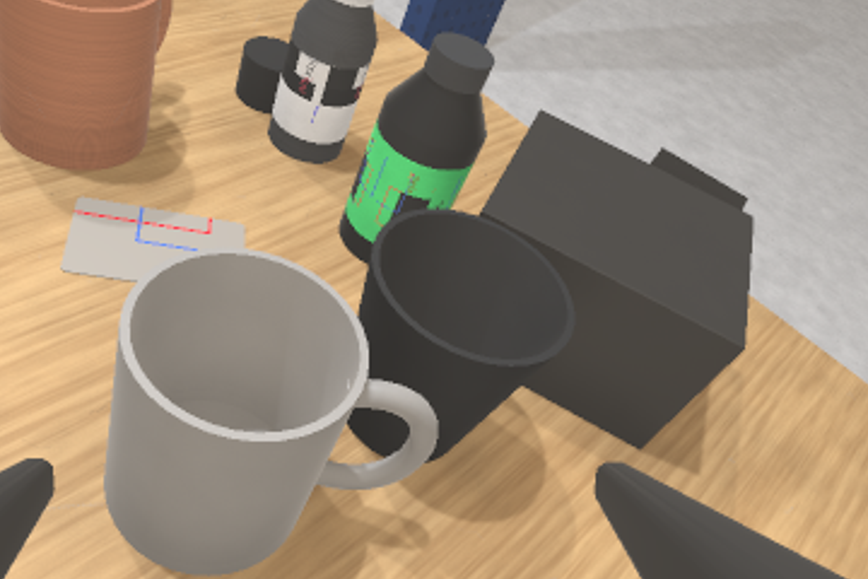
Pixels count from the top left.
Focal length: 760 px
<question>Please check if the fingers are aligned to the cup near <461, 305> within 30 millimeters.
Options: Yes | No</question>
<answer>No</answer>
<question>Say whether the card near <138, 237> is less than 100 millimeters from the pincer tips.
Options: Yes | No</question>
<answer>No</answer>
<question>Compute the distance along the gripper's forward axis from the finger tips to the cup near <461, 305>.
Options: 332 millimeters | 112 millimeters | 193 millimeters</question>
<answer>193 millimeters</answer>
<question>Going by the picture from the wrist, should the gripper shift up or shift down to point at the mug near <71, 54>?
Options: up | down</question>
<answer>up</answer>
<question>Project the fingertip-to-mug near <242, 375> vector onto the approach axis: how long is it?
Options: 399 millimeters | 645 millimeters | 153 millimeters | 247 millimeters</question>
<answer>153 millimeters</answer>
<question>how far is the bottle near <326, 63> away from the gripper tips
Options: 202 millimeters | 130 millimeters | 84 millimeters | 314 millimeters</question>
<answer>314 millimeters</answer>
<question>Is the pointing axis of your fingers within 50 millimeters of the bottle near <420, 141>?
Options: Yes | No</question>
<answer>No</answer>
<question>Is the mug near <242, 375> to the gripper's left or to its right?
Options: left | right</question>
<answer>left</answer>
